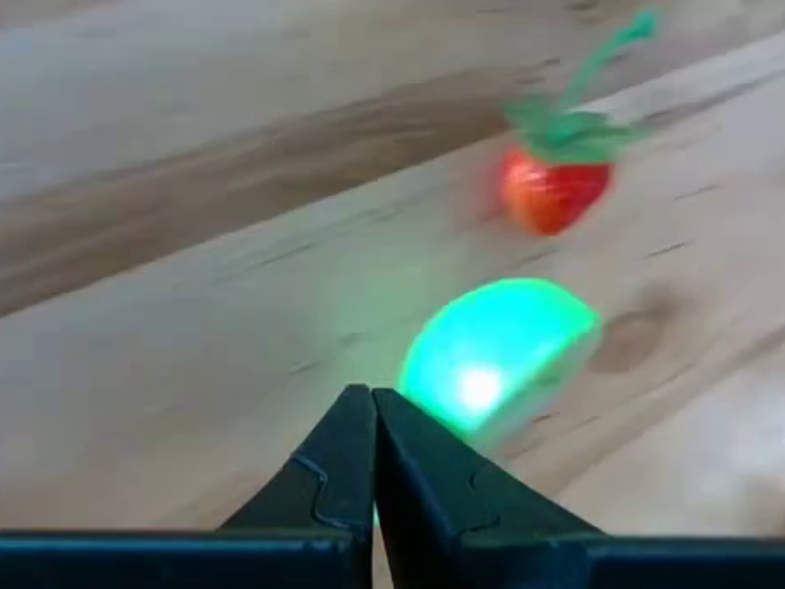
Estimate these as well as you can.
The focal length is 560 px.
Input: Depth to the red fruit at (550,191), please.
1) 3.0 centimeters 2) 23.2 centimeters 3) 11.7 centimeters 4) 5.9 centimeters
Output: 3
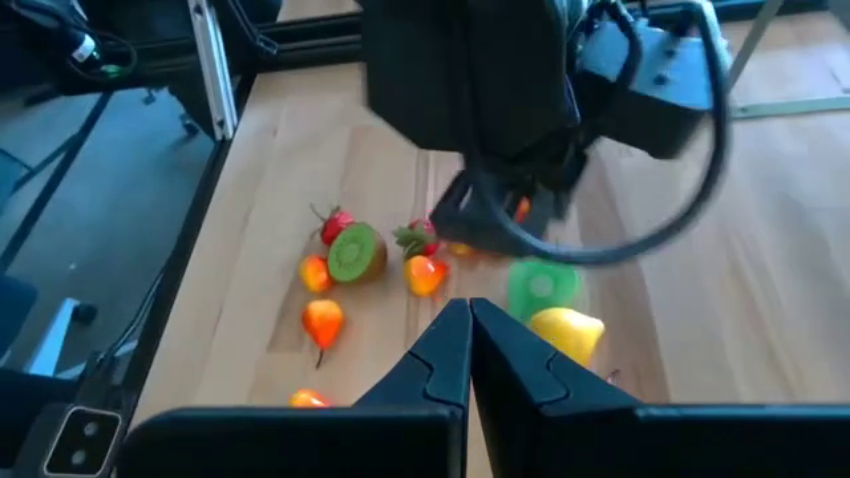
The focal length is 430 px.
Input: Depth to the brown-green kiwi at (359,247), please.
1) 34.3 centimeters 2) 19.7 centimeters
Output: 1
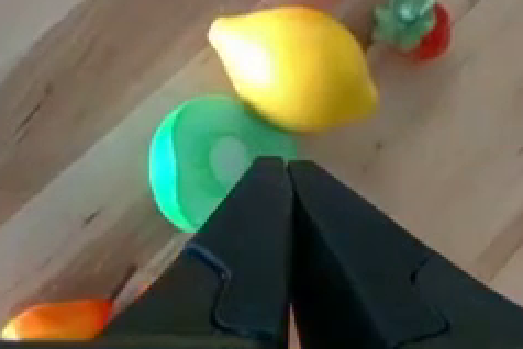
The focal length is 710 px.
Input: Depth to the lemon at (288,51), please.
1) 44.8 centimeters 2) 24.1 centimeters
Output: 2
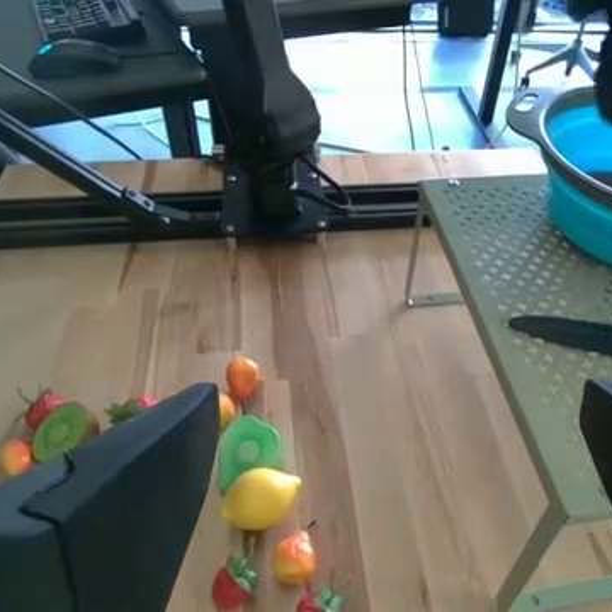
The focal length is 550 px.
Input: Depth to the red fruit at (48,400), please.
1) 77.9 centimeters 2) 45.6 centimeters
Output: 2
